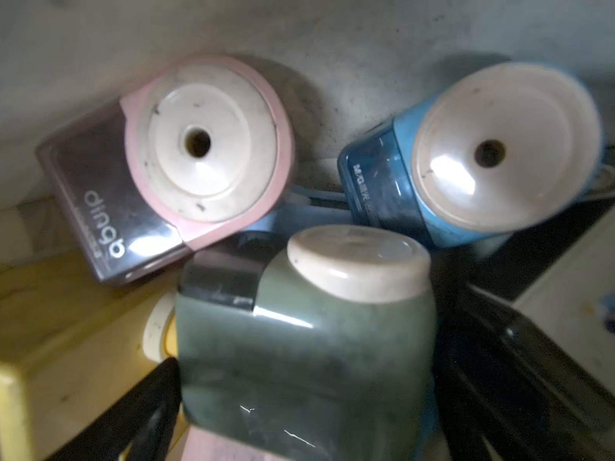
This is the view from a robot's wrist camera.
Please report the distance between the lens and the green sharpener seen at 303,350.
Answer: 0.073 meters
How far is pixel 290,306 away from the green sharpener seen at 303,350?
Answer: 0.012 meters
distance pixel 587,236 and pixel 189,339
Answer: 0.120 meters
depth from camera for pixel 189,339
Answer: 0.082 meters
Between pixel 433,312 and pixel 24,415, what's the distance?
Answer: 0.120 meters
